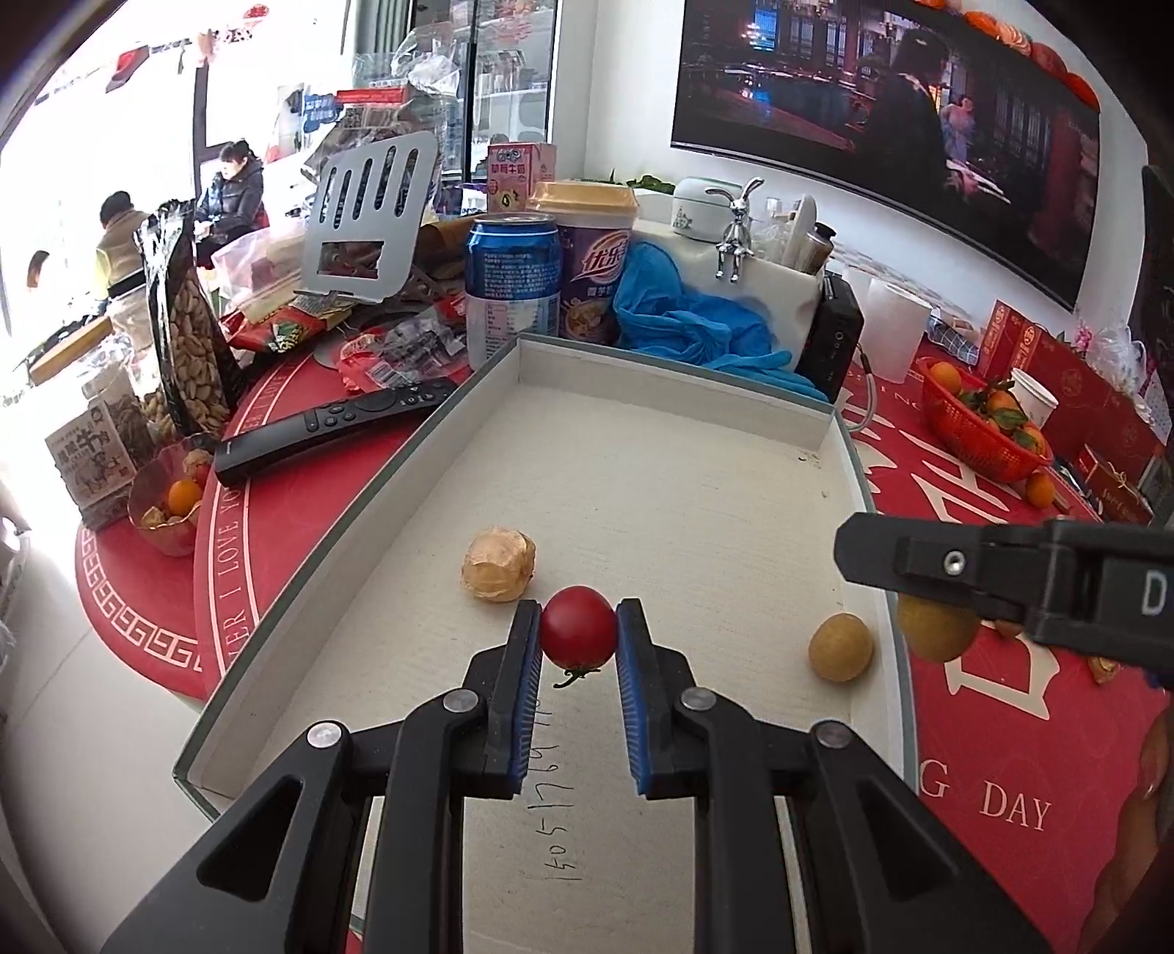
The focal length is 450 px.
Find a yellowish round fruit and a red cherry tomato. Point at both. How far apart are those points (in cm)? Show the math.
Yellowish round fruit: pixel (837, 650), depth ≈ 13.5 cm
Red cherry tomato: pixel (577, 627), depth ≈ 10.8 cm
Difference across the image ≈ 9.5 cm
Depth difference = 13.5 − 10.8 = 2.7 cm
Total distance = √(difference across the image² + depth difference²) = √(9.5² + 2.7²) = 9.9 cm
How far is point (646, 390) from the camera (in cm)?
27.0
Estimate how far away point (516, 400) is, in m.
0.271
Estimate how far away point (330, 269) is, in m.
0.299
